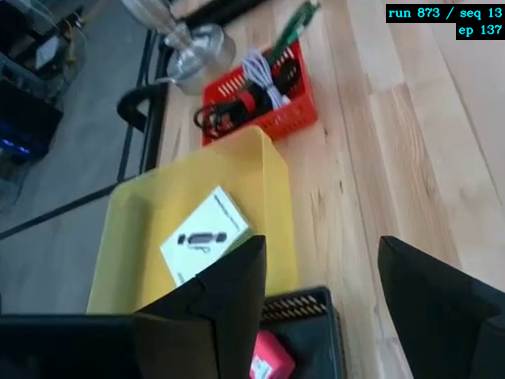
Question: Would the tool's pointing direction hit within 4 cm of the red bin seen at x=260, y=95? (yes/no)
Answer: no

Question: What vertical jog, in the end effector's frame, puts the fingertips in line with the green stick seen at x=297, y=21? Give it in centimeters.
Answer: 10.8 cm up

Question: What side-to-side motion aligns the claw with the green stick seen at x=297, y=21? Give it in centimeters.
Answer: 0.7 cm to the left

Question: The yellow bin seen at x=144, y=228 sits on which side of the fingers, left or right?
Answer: left

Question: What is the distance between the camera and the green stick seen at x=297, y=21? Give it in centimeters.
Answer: 39.2 cm

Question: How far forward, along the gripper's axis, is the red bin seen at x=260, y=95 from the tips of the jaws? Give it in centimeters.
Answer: 35.4 cm

